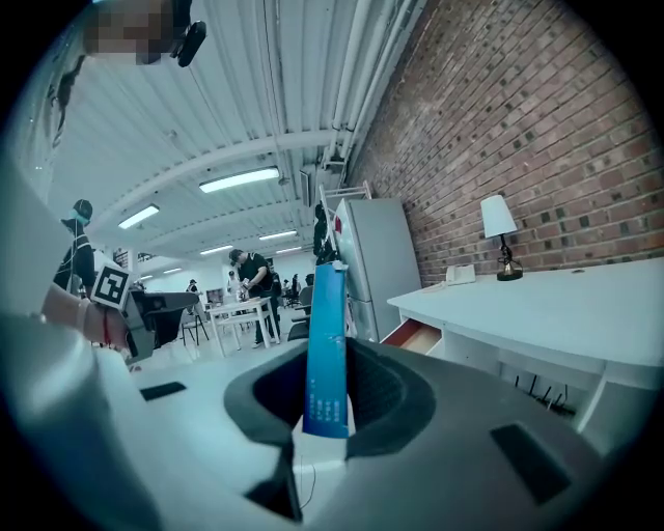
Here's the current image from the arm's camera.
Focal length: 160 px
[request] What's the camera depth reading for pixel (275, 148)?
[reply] Around 1.72 metres
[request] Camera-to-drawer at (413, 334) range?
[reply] Around 0.75 metres
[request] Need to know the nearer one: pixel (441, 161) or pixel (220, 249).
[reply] Pixel (441, 161)
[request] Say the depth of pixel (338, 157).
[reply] Around 2.00 metres
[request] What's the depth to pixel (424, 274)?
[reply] Around 1.25 metres
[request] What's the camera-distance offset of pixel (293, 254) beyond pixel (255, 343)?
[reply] Around 2.37 metres
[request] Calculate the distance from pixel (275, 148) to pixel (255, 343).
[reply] Around 2.92 metres
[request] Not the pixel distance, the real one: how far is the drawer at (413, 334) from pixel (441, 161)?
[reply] Around 1.11 metres
